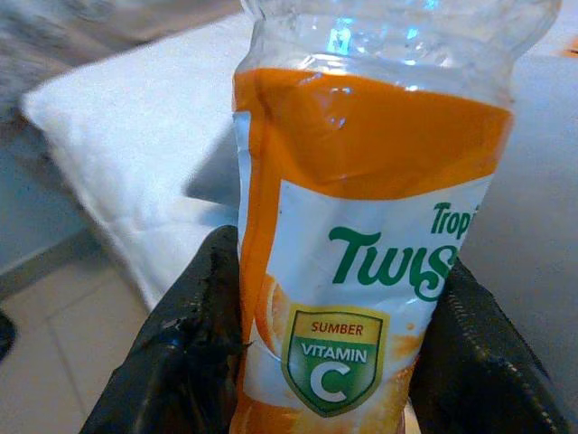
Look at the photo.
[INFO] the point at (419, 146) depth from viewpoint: 2.2 inches
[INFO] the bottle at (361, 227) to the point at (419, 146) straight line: 0.6 inches
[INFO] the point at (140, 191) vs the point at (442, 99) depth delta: 17.0 inches
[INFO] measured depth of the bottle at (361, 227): 2.3 inches
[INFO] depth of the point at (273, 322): 2.5 inches
